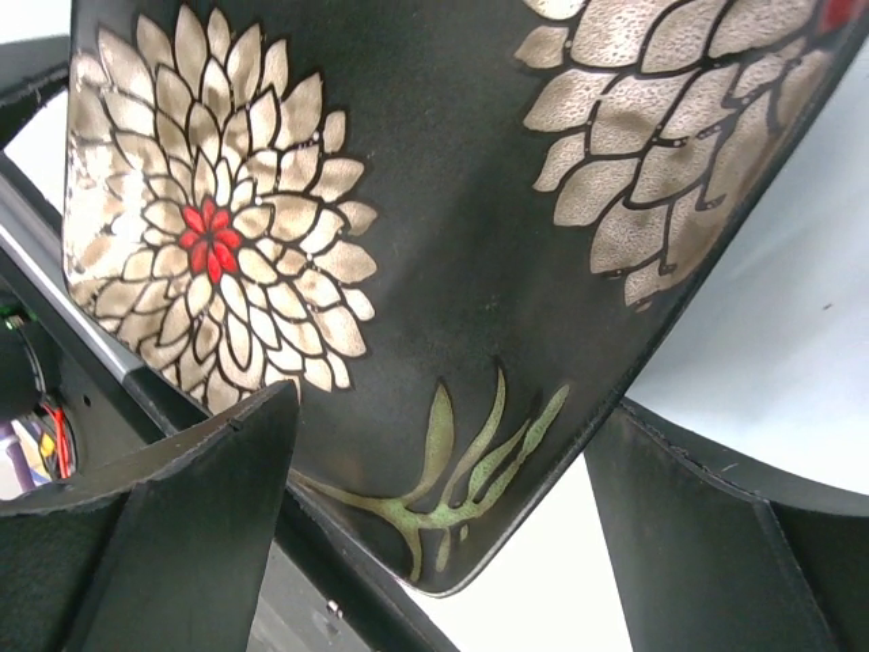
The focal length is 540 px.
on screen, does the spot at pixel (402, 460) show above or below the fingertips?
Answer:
below
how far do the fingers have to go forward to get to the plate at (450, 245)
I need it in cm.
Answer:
3cm
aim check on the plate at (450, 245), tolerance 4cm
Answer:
yep
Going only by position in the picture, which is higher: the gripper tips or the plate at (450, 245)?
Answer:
the plate at (450, 245)
